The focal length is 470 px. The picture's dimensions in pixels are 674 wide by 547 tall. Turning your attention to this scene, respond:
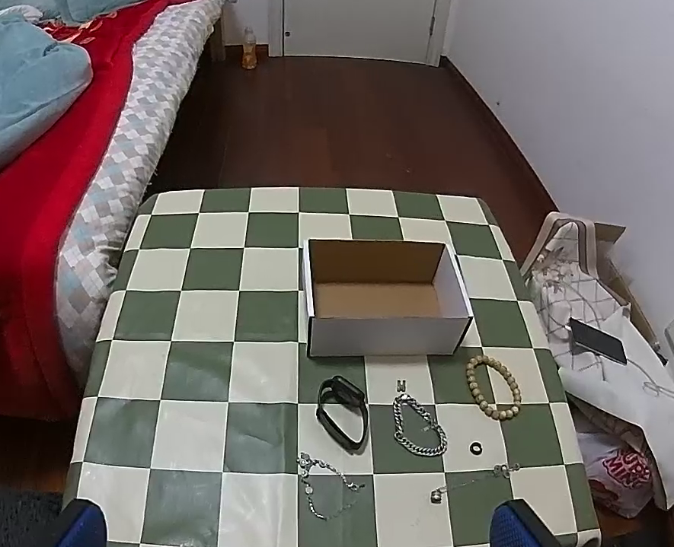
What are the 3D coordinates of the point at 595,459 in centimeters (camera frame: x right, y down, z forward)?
(53.7, 34.6, 79.1)

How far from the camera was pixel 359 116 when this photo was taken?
1891mm

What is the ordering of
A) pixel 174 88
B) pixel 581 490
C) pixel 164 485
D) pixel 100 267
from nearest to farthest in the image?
pixel 164 485 < pixel 581 490 < pixel 100 267 < pixel 174 88

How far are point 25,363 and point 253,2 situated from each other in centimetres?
217.1

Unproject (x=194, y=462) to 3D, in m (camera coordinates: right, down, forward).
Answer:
(-0.140, 0.183, 0.415)

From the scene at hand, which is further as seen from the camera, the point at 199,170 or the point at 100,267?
the point at 199,170

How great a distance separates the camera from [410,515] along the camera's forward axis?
399mm

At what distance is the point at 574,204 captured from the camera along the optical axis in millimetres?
1342

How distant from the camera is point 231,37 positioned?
7.326 feet

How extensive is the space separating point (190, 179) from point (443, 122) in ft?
3.61

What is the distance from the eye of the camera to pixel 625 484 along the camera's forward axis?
2.377 feet

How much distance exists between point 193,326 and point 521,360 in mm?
402

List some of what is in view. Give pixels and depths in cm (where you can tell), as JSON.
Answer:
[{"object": "empty cardboard box", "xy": [386, 336], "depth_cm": 50.3}, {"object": "slick black band", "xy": [343, 412]}, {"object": "worktop", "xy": [215, 382], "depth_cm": 48.3}]

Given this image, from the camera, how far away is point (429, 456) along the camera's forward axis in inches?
17.49

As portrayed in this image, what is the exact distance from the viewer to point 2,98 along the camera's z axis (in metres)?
0.71

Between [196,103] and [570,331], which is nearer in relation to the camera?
[570,331]

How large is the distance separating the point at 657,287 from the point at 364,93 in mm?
1530

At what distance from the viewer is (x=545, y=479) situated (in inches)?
17.16
